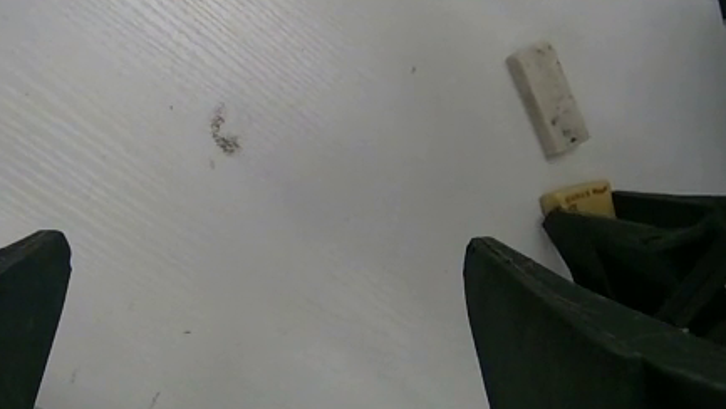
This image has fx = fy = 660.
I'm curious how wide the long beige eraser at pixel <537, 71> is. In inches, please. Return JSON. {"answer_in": 0.9}
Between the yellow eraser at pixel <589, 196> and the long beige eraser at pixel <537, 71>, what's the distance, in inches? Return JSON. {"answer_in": 2.6}
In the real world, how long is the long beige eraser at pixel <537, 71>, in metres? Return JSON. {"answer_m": 0.055}
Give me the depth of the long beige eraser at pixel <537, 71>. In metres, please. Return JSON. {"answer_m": 0.318}
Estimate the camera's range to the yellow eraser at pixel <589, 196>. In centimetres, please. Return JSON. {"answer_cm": 31.8}
